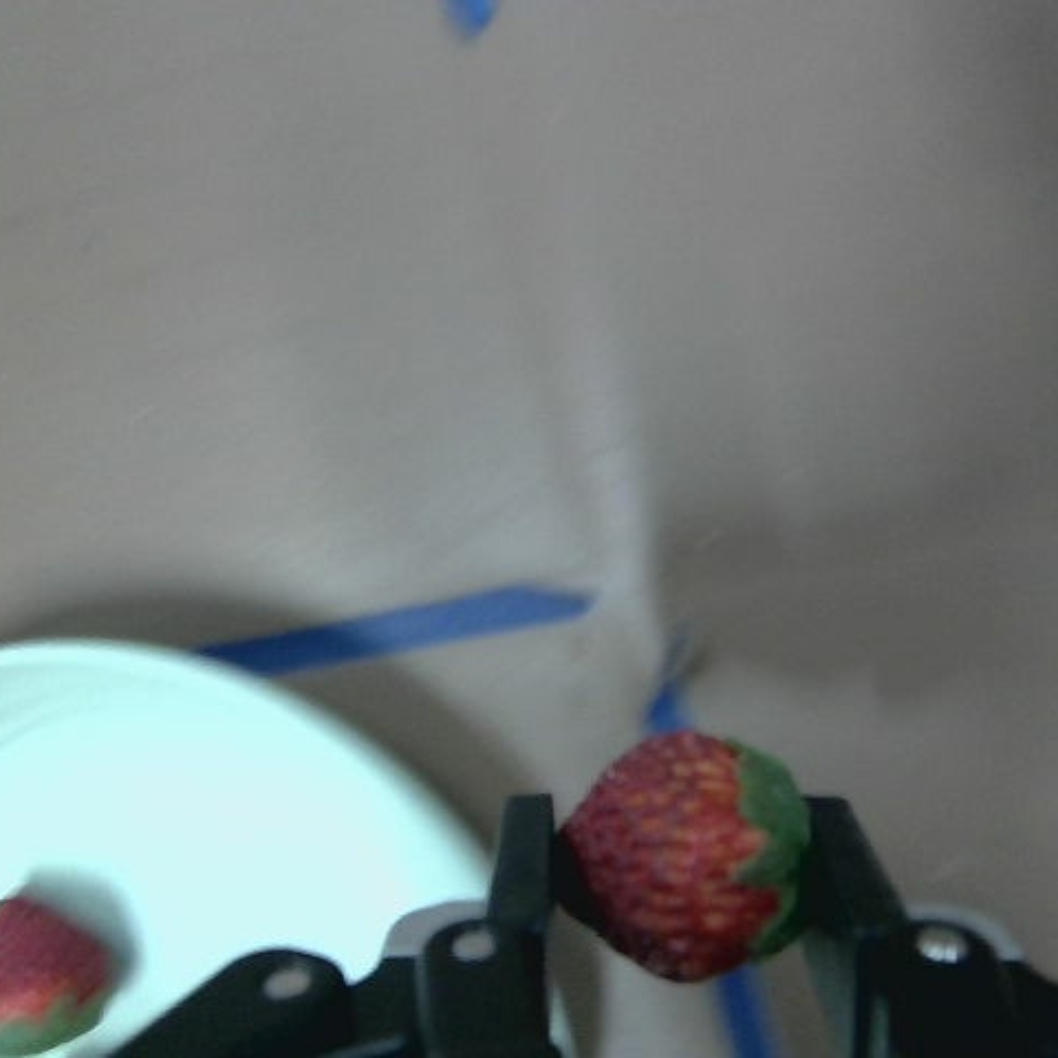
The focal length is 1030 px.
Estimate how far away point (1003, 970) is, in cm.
10.6
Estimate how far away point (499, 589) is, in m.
0.22
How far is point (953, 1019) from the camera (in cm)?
9.8
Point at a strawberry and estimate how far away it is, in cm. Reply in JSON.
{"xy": [688, 856], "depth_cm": 13.2}
